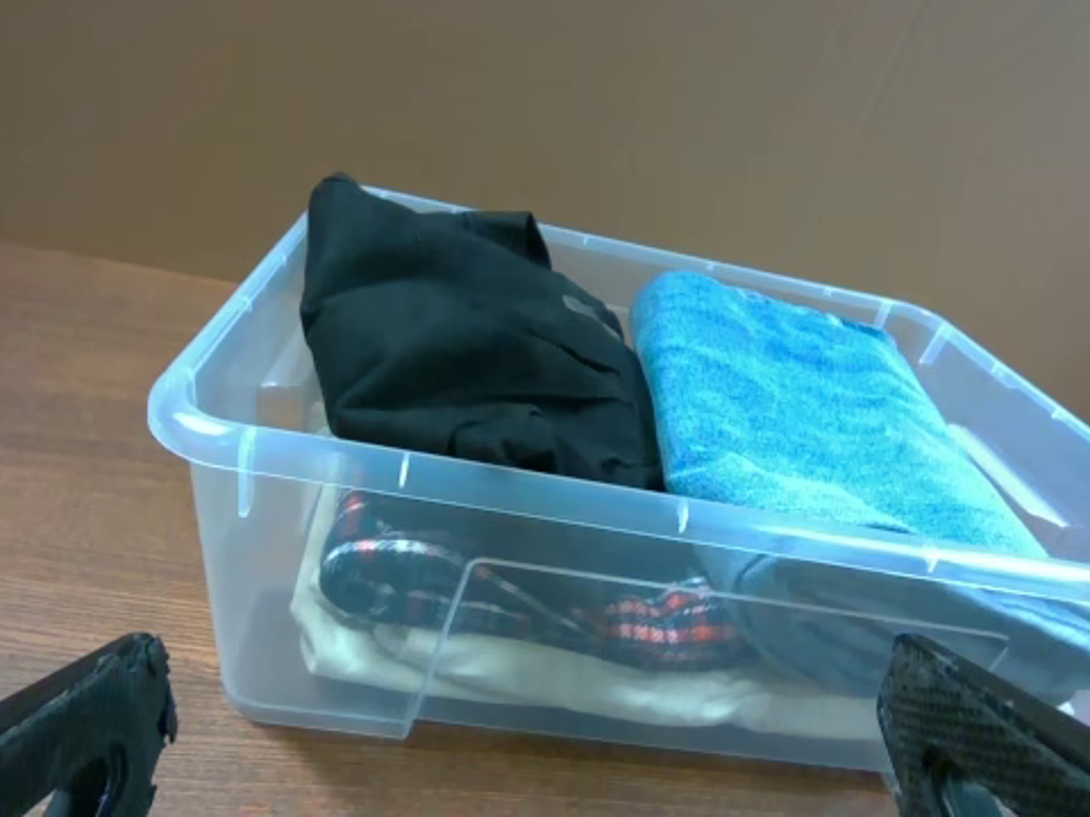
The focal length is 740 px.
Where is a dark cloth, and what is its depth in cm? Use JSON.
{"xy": [475, 361], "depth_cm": 27.5}
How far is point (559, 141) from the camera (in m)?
0.56
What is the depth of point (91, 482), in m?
0.36
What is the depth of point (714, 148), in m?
0.56
